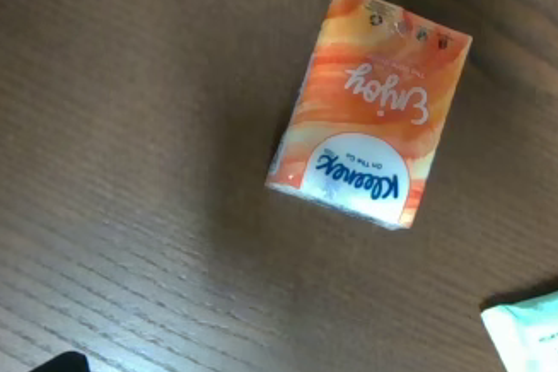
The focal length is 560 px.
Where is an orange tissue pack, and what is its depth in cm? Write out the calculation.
Pixel: (354, 161)
Opposite edges: (337, 208), (408, 12)
Size in the image = sqrt((408 - 337)^2 + (208 - 12)^2) = 208 px
True size: about 7.4 cm
Depth = focal length * true size / size in the image = 560 * 7.4 / 208 = 19.9 cm
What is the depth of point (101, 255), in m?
0.204
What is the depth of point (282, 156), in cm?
19.1
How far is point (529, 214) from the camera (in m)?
0.227
